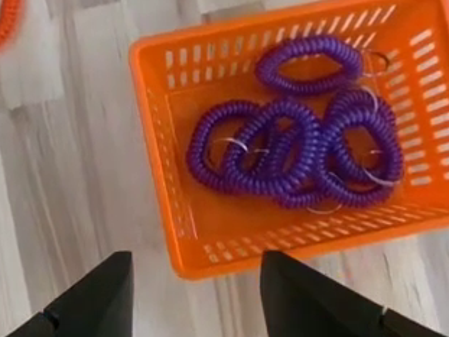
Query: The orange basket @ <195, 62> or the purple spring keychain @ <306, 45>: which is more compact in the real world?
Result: the purple spring keychain
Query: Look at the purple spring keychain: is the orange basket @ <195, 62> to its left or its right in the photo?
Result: left
